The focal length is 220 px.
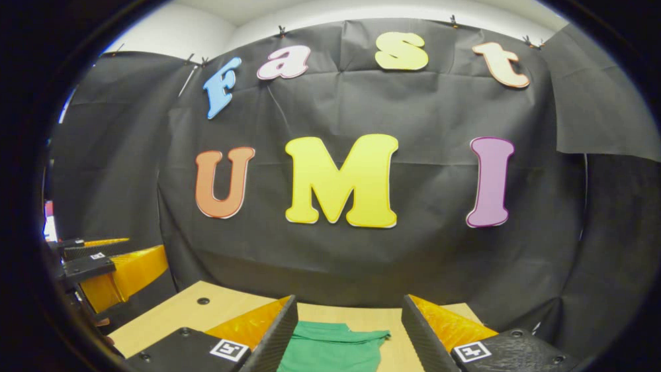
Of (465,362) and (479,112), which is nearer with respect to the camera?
(465,362)

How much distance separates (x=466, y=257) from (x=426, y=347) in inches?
19.40

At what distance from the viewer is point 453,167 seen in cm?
43.5

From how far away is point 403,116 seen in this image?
1.503 feet

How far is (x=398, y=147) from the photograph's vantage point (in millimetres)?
464

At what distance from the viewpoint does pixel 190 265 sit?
2.053ft

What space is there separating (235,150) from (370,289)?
557 mm

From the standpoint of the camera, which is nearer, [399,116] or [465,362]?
[465,362]

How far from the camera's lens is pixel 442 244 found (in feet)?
1.48

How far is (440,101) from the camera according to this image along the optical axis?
44.0 cm

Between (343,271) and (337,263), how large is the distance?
0.096ft

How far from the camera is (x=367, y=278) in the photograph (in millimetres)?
491

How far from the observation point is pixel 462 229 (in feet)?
1.44

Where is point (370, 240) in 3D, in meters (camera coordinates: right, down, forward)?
(0.095, 0.142, 0.487)

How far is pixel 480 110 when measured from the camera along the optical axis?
0.42 m

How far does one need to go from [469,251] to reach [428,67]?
0.54m

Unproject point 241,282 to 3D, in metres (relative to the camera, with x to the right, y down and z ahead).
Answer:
(-0.285, 0.324, 0.570)

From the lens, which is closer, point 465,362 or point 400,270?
point 465,362

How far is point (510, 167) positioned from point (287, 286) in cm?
69.1

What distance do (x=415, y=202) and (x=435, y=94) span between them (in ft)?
1.00

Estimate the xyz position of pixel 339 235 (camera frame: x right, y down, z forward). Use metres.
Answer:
(0.022, 0.132, 0.501)
